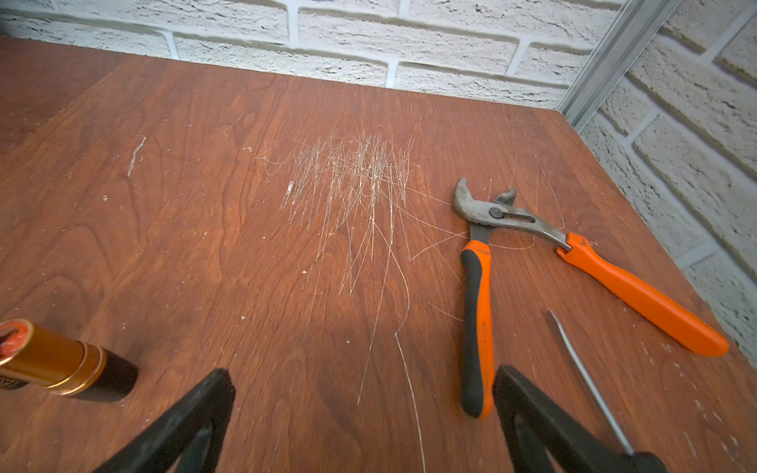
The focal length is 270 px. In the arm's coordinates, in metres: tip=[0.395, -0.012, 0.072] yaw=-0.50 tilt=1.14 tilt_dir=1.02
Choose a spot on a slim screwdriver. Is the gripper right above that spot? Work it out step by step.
Slim screwdriver: pixel (588, 380)
Going straight down, the gripper lands at: (356, 410)
Offset right in the picture ≈ 0.141 m
Offset up in the picture ≈ 0.017 m
Picture right, in the arm's axes = (cos(yaw), sin(yaw)) = (cos(-0.50), sin(-0.50)) = (0.878, -0.479)
Picture up, in the arm's axes = (-sin(yaw), cos(yaw)) = (0.479, 0.878)
Move = offset right × picture right + offset up × picture up = 0.141 × (0.878, -0.479) + 0.017 × (0.479, 0.878) = (0.132, -0.053) m
New position = tip + move = (0.395, -0.012) + (0.132, -0.053) = (0.527, -0.065) m
Length of the move = √(0.132² + (-0.053)²) = 0.142 m
Lined up (within 0.02 m)? 0.142 ≥ 0.02, so no
